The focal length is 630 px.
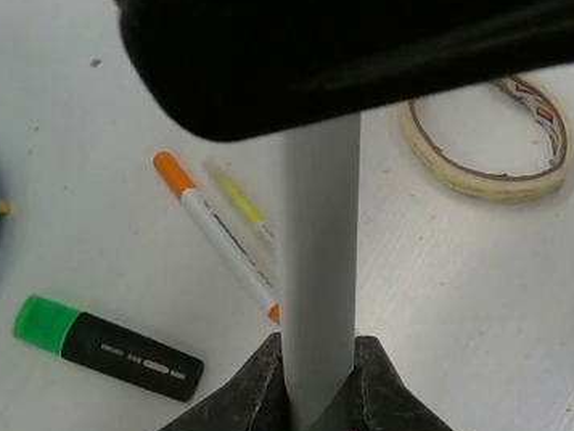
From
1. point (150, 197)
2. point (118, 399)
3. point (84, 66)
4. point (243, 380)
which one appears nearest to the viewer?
point (243, 380)

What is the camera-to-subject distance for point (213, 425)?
89 mm

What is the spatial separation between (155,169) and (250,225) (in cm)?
6.9

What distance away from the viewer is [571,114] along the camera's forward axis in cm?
35.5

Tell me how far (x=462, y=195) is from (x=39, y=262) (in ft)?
0.809

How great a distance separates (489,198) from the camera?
34.0 cm

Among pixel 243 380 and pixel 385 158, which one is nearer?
pixel 243 380

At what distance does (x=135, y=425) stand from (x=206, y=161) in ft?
0.503

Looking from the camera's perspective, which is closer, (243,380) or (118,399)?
(243,380)

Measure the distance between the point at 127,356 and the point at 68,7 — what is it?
238 mm

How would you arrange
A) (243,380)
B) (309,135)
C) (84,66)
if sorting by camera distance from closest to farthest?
1. (309,135)
2. (243,380)
3. (84,66)

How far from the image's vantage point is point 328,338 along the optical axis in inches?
3.98

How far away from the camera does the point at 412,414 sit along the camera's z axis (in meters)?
0.092

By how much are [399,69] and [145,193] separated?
349 mm

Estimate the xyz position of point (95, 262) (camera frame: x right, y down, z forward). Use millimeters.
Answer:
(-109, 28, 374)

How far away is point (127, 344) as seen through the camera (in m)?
0.340

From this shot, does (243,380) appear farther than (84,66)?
No

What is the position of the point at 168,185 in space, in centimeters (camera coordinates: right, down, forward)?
(-6.8, -1.7, 38.0)

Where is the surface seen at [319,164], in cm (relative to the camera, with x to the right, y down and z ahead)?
(0.4, -0.7, 8.5)

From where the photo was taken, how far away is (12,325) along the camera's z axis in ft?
1.211

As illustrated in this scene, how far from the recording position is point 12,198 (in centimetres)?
39.7

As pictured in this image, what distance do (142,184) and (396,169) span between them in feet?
0.490

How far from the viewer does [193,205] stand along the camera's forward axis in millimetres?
367
